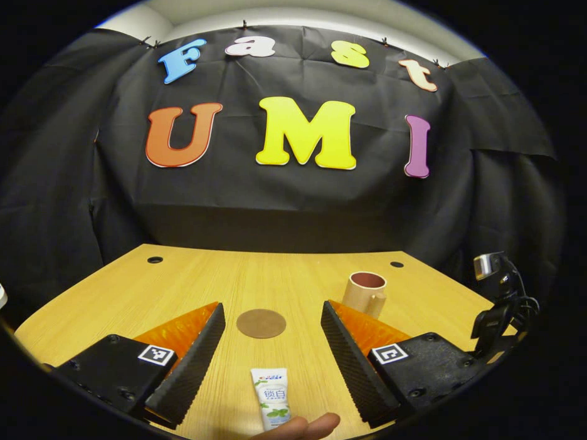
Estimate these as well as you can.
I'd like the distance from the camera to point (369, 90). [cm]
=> About 60.6 cm
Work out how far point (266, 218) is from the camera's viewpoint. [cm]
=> About 65.4 cm
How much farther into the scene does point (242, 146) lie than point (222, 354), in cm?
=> About 38.0 cm
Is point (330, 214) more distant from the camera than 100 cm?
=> No
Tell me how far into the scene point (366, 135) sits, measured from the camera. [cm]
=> About 64.0 cm
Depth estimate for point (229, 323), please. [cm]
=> About 29.5 cm
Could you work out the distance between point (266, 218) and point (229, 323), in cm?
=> About 41.8 cm
